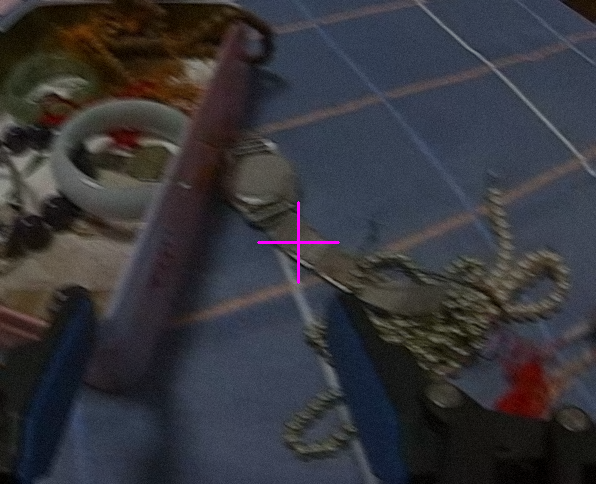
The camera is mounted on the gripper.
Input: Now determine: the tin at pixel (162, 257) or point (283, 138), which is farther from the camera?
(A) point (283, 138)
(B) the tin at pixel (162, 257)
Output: (A)
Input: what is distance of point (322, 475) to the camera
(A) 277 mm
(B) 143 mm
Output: (B)
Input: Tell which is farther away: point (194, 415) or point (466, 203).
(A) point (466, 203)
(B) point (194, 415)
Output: (A)
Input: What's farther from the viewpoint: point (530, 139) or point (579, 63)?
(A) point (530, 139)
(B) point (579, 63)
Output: (B)
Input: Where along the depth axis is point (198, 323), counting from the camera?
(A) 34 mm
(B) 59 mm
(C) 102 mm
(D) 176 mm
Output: (D)
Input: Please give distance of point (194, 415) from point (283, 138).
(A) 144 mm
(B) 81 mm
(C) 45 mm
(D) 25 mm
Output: (A)
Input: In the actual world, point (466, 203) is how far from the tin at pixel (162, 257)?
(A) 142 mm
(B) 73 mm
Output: (A)
